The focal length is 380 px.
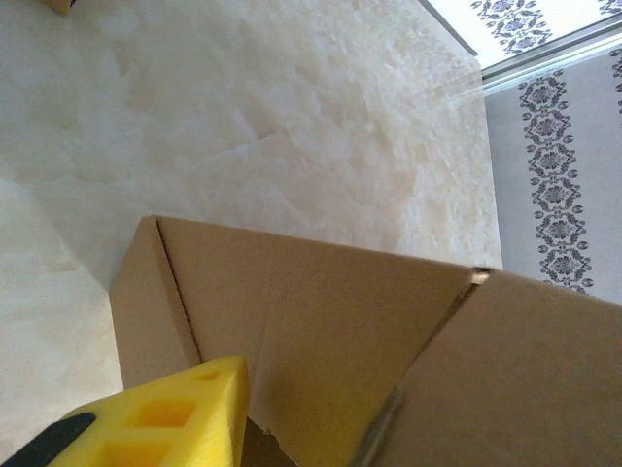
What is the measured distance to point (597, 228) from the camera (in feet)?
1.95

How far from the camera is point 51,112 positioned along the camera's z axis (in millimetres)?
179

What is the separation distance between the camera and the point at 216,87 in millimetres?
250

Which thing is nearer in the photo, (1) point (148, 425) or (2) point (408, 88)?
(1) point (148, 425)

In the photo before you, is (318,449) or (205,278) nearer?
(318,449)

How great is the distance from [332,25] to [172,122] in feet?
0.69

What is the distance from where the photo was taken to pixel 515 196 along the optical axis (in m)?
0.68

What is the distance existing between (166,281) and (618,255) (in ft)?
2.23

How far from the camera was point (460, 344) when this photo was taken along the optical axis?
6.7cm

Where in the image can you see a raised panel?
(525,380)

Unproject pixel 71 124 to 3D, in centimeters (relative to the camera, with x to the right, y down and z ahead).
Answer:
(-11.4, -5.5, 18.5)

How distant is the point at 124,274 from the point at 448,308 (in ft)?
0.52

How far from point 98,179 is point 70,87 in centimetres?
4.7

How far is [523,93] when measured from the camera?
2.251ft

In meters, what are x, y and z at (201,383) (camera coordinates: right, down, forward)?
(-0.020, 0.029, 0.076)

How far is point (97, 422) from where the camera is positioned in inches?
2.41

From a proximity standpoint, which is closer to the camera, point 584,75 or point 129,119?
point 129,119

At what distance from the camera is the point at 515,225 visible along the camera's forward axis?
678 mm
